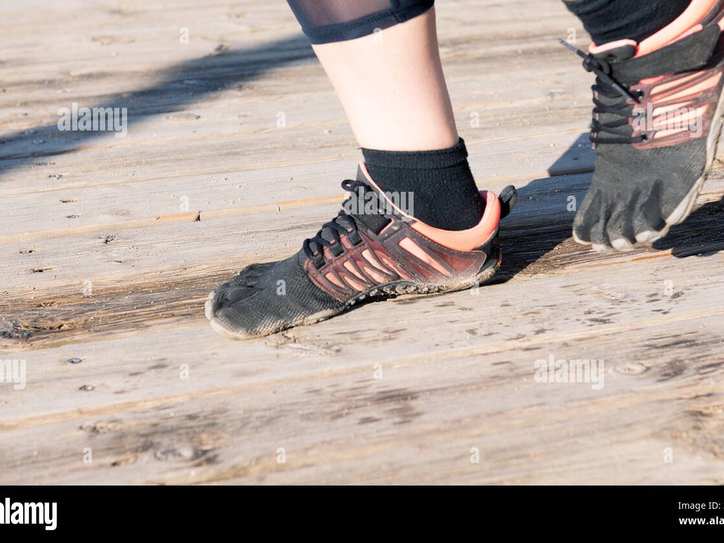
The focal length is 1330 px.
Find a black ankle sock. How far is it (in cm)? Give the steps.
Pixel: (431, 183)
Edge pixels: (361, 149), (482, 210)
Size in the image = sqrt((482 - 361)^2 + (210 - 149)^2) = 136 px
True size ≈ 10.4 cm
Distance = focal length * true size / size in the image = 1330 * 10.4 / 136 = 101.7 cm
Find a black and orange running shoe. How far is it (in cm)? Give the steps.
Pixel: (358, 264)
Edge pixels: (204, 310), (513, 201)
Size in the image = sqrt((513 - 204)^2 + (310 - 201)^2) = 328 px
True size ≈ 25.4 cm
Distance = focal length * true size / size in the image = 1330 * 25.4 / 328 = 103.0 cm
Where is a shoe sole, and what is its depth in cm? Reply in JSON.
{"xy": [710, 145], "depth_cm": 99.0}
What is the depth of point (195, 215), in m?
1.207
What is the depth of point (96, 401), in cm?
92.3
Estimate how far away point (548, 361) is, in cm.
94.6
